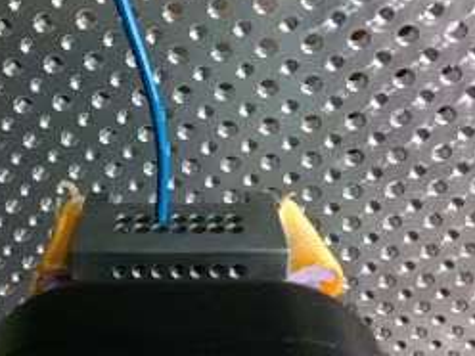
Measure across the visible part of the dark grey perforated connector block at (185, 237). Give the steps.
Actual size ≈ 3.8 cm
Opposite edges: (75, 239), (284, 236)
Size in pixels = √((284 - 75)² + (239 - 236)²) = 209 px
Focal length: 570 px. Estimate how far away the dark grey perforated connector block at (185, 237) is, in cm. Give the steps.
Depth = focal length · actual size / size in pixels = 570 · 3.8 / 209 = 10.4 cm
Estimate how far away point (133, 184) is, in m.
0.308
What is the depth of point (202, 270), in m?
0.102
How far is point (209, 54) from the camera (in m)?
0.265
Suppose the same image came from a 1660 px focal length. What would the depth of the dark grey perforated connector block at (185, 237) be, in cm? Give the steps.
Depth = focal length · actual size / size in pixels = 1660 · 3.8 / 209 = 30.2 cm
